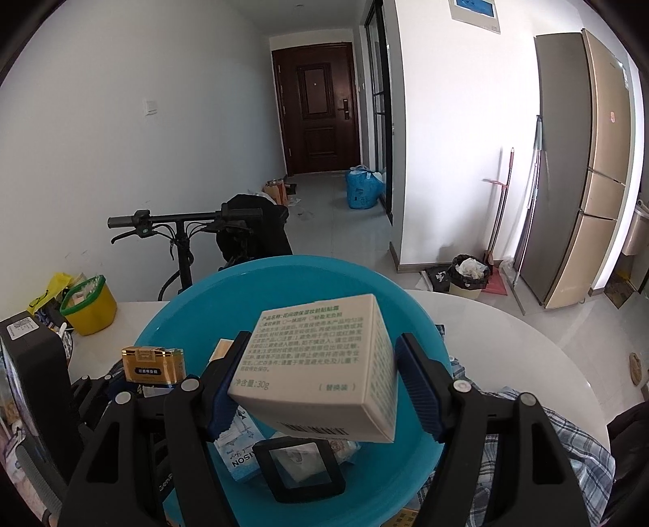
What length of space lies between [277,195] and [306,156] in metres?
1.514

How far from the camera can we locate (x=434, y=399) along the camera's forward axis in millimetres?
66

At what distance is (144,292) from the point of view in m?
0.938

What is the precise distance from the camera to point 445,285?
138.1cm

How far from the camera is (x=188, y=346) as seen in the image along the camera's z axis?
0.289 m

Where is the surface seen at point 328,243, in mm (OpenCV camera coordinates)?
(46, -223, 2052)

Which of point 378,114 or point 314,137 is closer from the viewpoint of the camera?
point 378,114

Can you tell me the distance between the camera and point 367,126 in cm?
268.3

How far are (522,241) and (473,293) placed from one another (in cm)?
69.9

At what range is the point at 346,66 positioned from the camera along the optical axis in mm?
2816

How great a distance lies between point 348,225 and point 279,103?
2.552 m

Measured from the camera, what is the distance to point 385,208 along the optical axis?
251.5cm

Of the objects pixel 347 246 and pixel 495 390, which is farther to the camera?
pixel 347 246

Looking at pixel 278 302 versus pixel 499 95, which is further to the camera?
pixel 499 95

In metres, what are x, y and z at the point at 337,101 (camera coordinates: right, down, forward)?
(0.222, -2.594, 3.195)

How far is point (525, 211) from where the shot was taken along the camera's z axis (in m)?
1.271

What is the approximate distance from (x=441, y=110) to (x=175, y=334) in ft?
4.716
